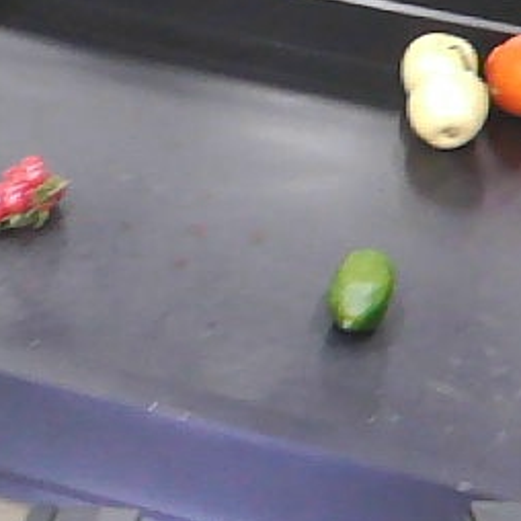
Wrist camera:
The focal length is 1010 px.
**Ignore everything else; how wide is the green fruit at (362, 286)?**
5.0 cm

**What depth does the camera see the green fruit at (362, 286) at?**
78.4 cm

